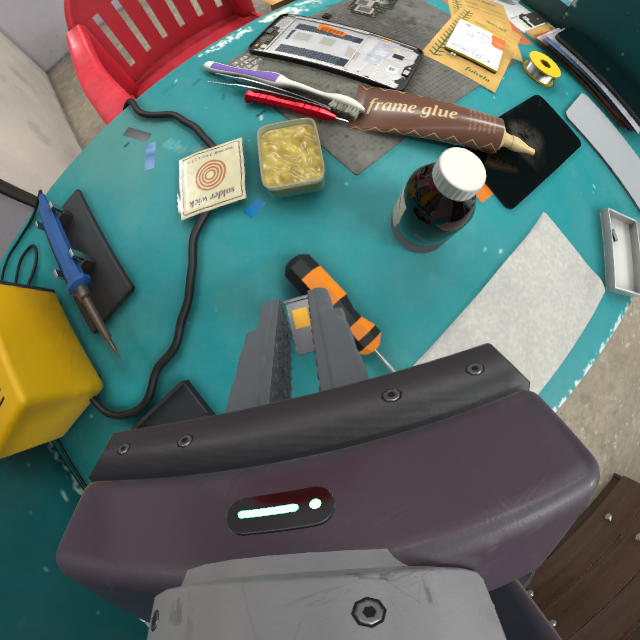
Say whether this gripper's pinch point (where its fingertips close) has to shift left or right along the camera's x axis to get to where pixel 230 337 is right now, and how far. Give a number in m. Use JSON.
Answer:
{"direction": "left", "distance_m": 0.054}

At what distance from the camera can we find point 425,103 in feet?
0.694

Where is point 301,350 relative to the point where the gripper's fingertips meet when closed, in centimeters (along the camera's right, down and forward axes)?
(0.1, 2.2, 0.0)

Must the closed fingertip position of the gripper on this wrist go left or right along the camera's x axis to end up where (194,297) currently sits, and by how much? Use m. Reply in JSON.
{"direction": "left", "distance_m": 0.084}

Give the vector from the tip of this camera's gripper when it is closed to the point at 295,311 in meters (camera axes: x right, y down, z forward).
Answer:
(-0.003, -0.001, 0.008)

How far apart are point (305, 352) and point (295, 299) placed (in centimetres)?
3.3

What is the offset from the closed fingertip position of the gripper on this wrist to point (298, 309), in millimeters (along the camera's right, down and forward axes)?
(-1, -2, 8)

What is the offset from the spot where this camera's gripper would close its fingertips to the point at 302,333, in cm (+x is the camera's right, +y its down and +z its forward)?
(0.2, 1.2, 0.3)

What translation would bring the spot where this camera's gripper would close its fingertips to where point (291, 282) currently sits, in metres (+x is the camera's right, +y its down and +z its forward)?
(-0.007, -0.021, 0.027)

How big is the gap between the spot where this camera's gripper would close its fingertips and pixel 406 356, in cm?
8.9

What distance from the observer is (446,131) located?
20.9 cm

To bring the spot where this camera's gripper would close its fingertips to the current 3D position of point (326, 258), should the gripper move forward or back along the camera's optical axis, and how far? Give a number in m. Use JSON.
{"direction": "forward", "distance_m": 0.043}

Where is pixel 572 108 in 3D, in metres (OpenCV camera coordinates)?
(0.282, -0.236, 0.220)

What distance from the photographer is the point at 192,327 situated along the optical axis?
23.0 cm

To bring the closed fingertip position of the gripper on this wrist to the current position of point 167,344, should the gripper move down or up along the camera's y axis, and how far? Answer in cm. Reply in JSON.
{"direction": "down", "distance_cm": 2.3}

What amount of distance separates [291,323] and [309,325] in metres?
0.011

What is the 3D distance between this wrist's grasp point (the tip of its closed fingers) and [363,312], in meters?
0.059

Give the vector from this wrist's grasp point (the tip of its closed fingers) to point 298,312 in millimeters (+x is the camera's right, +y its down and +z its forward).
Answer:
(-1, 0, 7)

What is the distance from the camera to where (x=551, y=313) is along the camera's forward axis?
0.715ft
